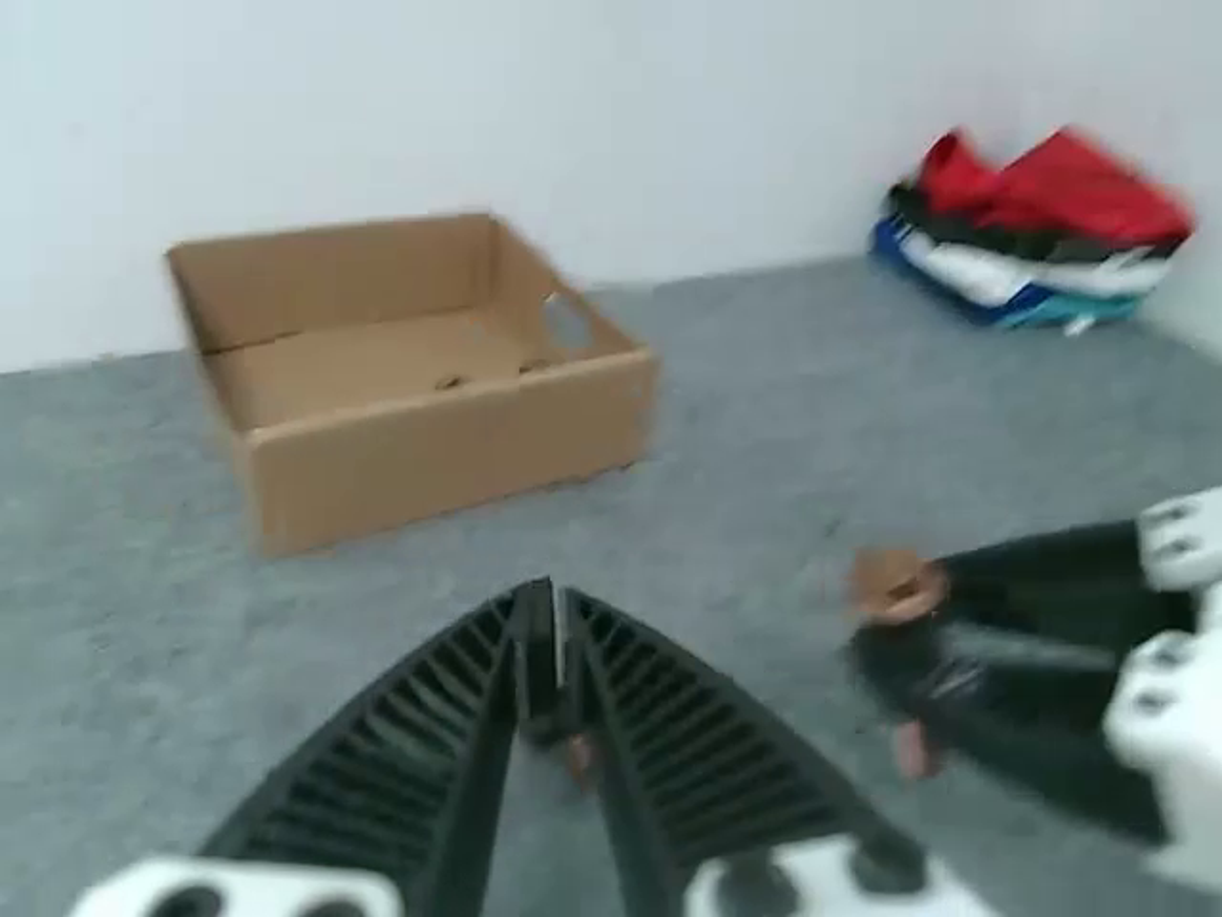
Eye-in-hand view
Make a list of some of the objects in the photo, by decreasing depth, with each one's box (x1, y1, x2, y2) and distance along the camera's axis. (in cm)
1. red cloth: [918, 128, 1193, 245]; 68.3 cm
2. folded clothing stack: [873, 128, 1193, 327]; 63.2 cm
3. brown cardboard box: [168, 216, 657, 554]; 49.0 cm

